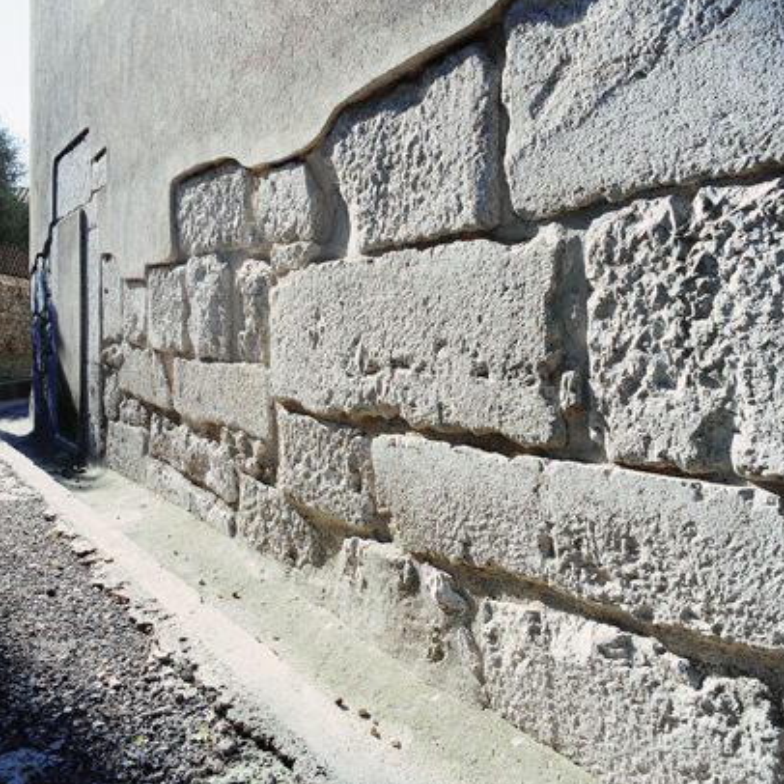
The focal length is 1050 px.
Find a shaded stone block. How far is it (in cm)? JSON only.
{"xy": [423, 157], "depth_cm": 339.7}
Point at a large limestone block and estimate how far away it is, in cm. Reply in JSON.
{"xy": [425, 340], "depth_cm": 334.8}
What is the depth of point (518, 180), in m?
3.06
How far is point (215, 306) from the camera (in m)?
4.78
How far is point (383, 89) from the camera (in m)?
3.62
